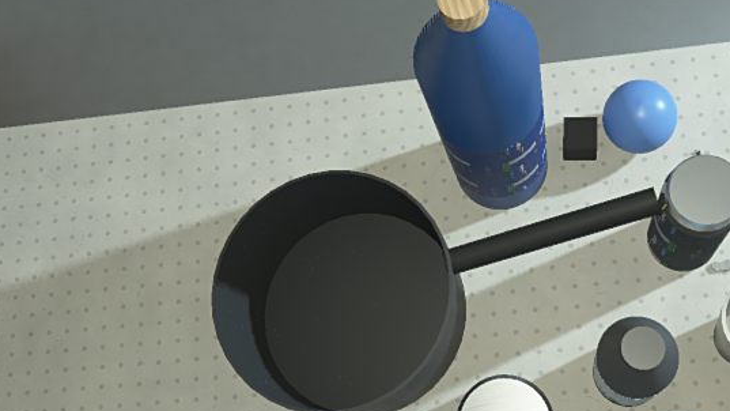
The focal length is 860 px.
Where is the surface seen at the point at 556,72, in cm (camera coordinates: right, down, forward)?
(18.6, -12.9, 82.5)

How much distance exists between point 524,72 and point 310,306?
0.34 metres

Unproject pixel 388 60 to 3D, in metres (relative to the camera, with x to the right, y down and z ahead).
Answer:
(0.049, -0.301, 1.805)

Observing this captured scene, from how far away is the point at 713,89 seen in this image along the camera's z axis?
2.576ft

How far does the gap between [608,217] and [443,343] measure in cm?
16.5

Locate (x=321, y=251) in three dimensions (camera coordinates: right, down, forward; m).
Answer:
(-0.041, 0.043, 0.824)

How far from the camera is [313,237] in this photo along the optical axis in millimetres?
830

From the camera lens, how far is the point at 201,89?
1885 mm

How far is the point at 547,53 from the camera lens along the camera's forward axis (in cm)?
172.8

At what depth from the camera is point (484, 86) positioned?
1.856 feet

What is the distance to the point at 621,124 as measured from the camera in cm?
73.7

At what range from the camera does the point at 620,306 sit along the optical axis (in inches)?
29.47

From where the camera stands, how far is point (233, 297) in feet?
2.46

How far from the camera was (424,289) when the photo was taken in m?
0.79
